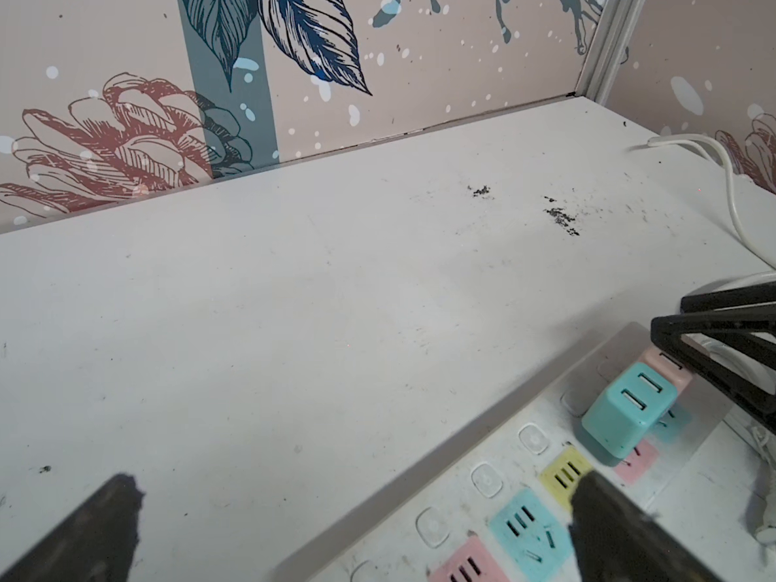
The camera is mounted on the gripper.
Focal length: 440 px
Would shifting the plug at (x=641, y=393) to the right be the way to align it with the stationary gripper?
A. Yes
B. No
B
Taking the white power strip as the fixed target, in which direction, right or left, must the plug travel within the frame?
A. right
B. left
B
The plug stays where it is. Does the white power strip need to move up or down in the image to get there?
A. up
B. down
A
